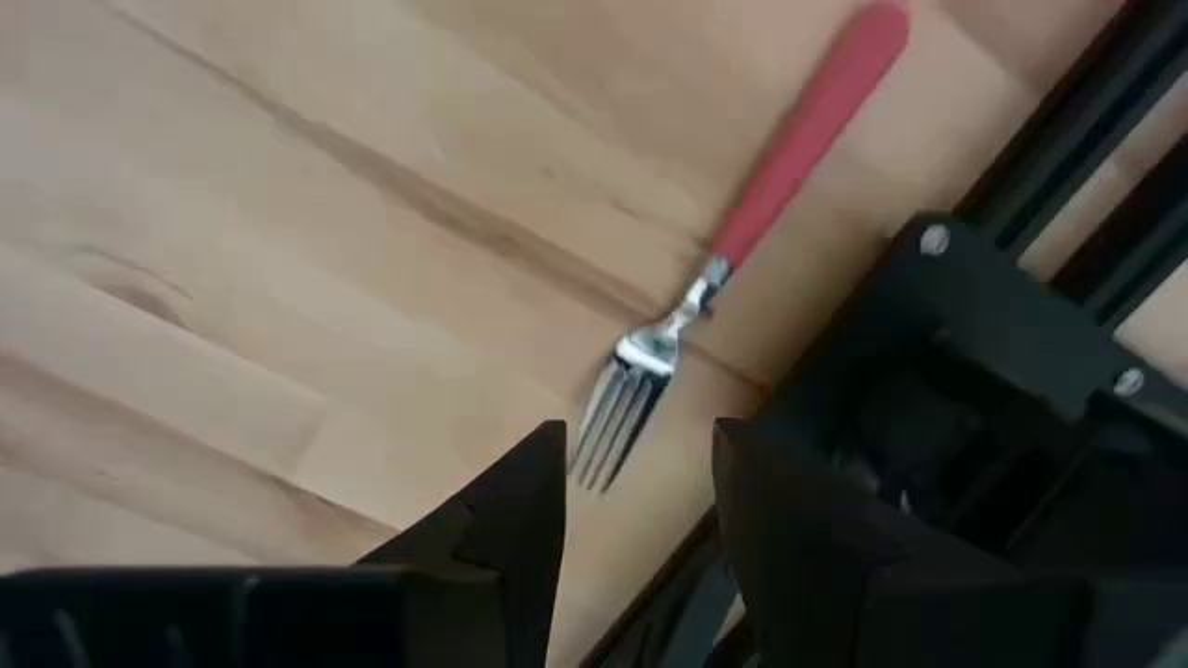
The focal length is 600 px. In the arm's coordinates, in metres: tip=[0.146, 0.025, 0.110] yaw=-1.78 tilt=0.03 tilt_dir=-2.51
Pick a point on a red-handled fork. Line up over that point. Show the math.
Red-handled fork: at (760, 199)
Going straight down, the gripper lands at: (612, 265)
Gap right in the picture ≈ 0.051 m
Gap up in the picture ≈ 0.025 m
Picture right, in the arm's axes = (cos(yaw), sin(yaw)) = (cos(-1.78), sin(-1.78)) = (-0.208, -0.978)
Picture up, in the arm's axes = (-sin(yaw), cos(yaw)) = (0.978, -0.208)
Move = gap right × picture right + gap up × picture up = 0.051 × (-0.208, -0.978) + 0.025 × (0.978, -0.208) = (0.014, -0.055) m
Target = tip + move = (0.146, 0.025) + (0.014, -0.055) = (0.160, -0.030) m
Length of the move = √(0.014² + (-0.055)²) = 0.057 m
Lined up before moving (within 0.02 m)? 0.057 ≥ 0.02, so no
